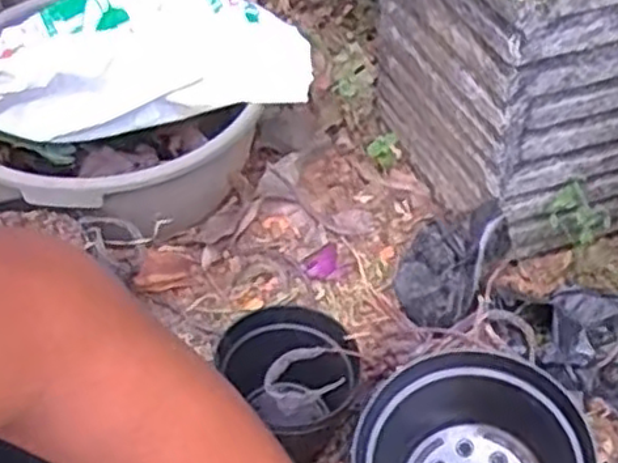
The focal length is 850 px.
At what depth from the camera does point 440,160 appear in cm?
103.6

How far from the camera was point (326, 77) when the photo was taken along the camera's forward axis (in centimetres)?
124.5

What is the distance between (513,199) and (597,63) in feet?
0.54

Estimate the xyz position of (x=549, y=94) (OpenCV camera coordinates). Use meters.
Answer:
(0.232, -0.132, 0.840)

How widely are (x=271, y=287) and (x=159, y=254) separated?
13.7cm

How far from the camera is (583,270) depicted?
1.00m

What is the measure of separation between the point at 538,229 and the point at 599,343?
14.4 cm

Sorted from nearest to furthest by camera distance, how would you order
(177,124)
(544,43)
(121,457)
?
(121,457), (544,43), (177,124)

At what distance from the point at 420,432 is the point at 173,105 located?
1.599 ft

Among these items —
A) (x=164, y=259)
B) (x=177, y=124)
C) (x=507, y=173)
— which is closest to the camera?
(x=507, y=173)

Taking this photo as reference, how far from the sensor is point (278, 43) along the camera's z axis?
0.99 m

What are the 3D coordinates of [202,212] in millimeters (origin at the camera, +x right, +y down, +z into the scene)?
(-129, -23, 1017)

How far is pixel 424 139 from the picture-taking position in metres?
1.07

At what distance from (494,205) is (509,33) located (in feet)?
0.64

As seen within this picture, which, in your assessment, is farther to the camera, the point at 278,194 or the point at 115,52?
the point at 278,194

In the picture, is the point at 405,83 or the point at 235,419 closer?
the point at 235,419

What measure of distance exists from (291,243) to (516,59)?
1.136 ft

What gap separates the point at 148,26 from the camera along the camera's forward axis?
999 millimetres

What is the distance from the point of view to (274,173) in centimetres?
106.4

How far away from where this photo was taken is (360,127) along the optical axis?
1.18m

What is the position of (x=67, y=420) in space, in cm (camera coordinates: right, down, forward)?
(-9.2, 7.2, 31.5)

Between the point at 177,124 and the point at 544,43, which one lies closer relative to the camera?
the point at 544,43

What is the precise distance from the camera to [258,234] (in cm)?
100.7
